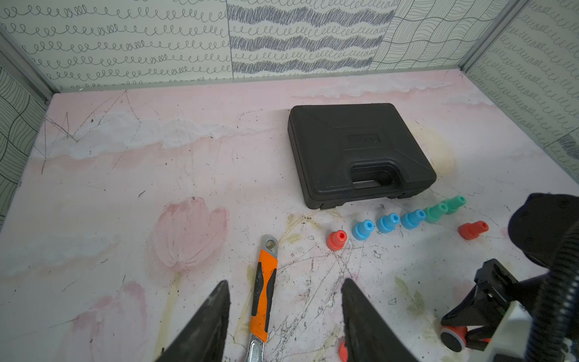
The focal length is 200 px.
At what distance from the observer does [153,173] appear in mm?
351

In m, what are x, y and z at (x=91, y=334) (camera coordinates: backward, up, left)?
(-0.244, -0.172, 0.237)

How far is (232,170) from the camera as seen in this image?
0.376m

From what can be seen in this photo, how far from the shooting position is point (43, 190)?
0.312 meters

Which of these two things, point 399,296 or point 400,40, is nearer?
point 399,296

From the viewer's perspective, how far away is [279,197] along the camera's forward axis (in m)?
0.364

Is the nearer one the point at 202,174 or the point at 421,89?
the point at 202,174

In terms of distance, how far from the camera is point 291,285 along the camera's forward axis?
0.985 ft

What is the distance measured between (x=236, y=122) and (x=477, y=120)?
2.114 feet

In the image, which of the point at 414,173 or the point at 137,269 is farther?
the point at 414,173

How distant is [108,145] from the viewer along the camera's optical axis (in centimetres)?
36.5

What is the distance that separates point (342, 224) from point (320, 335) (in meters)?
0.154

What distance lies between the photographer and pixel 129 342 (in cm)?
24.5

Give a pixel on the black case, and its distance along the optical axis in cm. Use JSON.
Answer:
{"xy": [354, 150], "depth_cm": 35.5}

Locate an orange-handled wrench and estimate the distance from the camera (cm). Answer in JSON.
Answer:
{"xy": [264, 298], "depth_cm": 27.5}

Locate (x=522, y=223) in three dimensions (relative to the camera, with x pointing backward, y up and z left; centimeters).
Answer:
(-20.2, -3.8, -22.5)

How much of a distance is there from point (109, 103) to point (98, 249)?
290 millimetres

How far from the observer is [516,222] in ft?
0.678

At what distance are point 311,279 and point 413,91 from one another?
0.575 m
